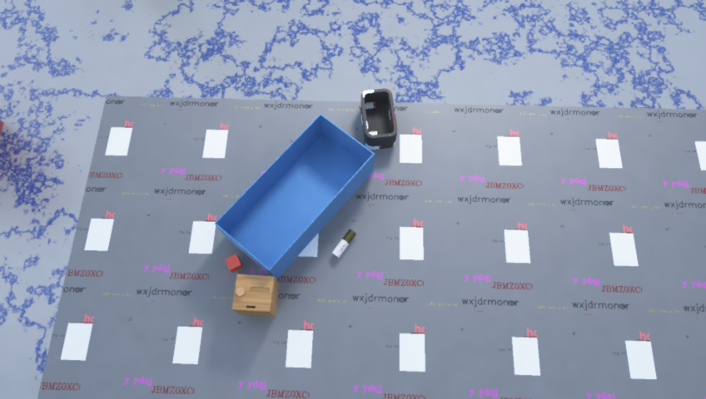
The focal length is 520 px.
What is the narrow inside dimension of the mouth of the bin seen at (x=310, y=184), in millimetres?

About 145 mm.

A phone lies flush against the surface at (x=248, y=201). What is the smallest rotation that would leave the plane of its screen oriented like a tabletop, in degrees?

About 90°.

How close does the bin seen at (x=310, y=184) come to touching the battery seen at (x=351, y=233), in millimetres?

About 48 mm.

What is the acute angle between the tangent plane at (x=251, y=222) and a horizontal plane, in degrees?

About 0°.

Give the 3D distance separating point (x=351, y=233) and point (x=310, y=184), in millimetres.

About 152 mm.

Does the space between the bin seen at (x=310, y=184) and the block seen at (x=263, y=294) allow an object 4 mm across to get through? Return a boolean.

True

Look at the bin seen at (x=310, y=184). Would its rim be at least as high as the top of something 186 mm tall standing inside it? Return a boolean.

False

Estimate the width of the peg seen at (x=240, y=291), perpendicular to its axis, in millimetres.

About 17 mm.

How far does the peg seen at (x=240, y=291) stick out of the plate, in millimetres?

About 8 mm.

